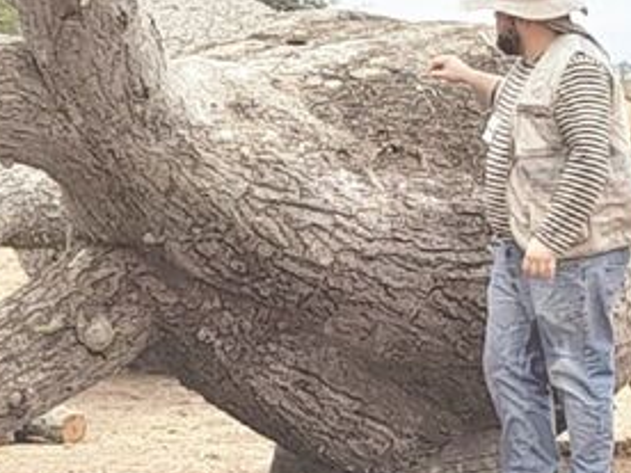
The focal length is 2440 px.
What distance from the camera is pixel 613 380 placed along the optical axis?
28.1 feet

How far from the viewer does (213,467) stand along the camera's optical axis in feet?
35.4

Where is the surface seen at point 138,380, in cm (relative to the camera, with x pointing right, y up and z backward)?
(-103, -84, -1433)

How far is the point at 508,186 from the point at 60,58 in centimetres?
172

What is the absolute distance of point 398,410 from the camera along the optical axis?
9100 mm

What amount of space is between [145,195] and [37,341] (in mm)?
684

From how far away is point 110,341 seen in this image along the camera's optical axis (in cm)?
850

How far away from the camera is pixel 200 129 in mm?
8211

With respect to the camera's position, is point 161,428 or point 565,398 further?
point 161,428

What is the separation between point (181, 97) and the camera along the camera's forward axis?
8.15m

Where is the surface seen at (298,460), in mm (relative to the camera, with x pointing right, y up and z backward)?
(-65, -851, -9286)

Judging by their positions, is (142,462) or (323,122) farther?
(142,462)

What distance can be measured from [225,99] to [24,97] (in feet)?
3.26

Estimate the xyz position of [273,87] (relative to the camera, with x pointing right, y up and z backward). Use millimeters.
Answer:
(-153, 536, -8807)

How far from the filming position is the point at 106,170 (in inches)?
316

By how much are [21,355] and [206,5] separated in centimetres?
351

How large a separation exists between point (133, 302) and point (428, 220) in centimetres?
113

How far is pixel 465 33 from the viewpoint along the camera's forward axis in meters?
9.43

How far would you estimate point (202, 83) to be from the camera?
8466 millimetres

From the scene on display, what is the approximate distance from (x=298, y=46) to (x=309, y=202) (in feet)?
3.33

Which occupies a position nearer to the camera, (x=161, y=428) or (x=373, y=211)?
(x=373, y=211)
